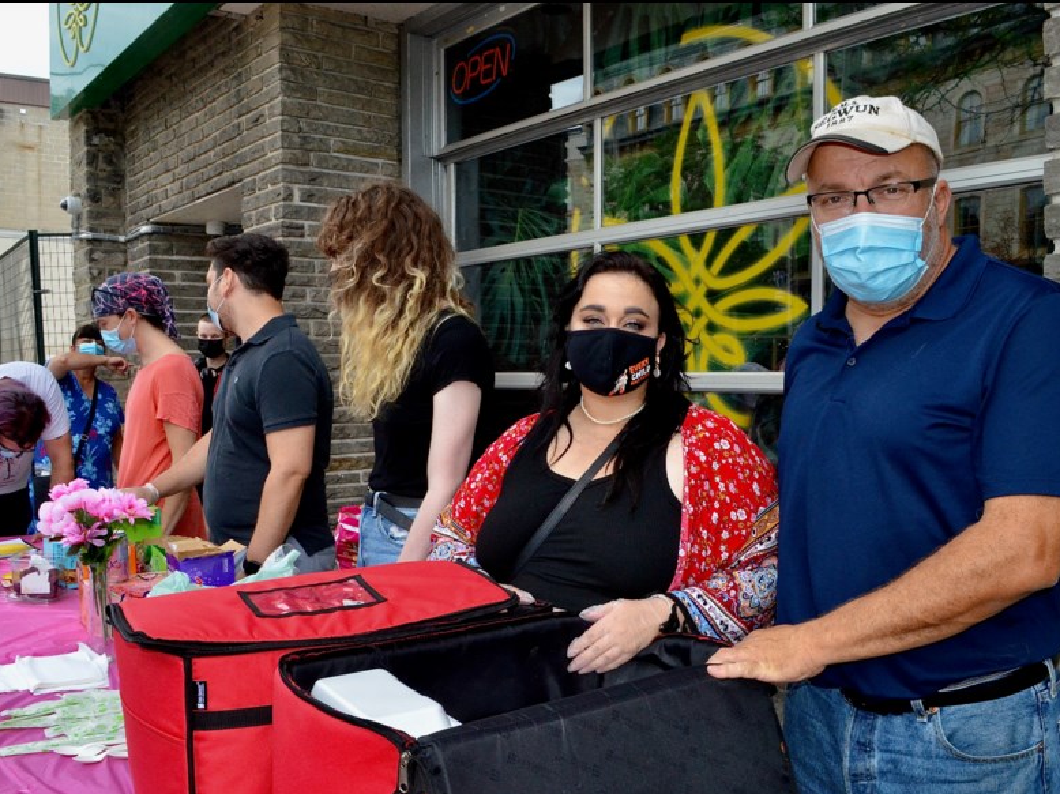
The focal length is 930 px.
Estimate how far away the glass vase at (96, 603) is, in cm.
242.2
